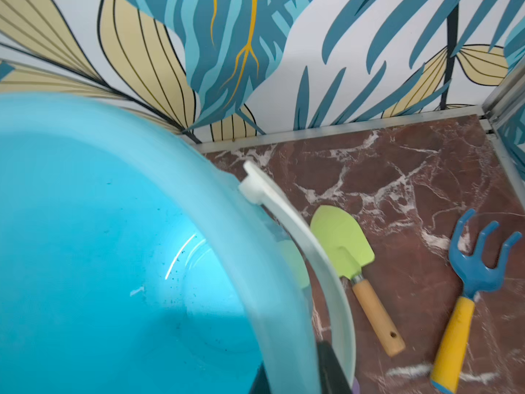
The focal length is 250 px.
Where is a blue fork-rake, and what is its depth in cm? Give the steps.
Pixel: (480, 278)
Endpoints: (432, 369), (492, 221)
Size in the image = √((492 − 432)² + (369 − 221)²) = 160 px
Physical size ≈ 19.9 cm
Depth = focal length × physical size / size in the image = 250 × 19.9 / 160 = 31.1 cm
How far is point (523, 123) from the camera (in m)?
0.416
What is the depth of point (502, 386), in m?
0.286
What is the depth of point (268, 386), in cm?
6.4
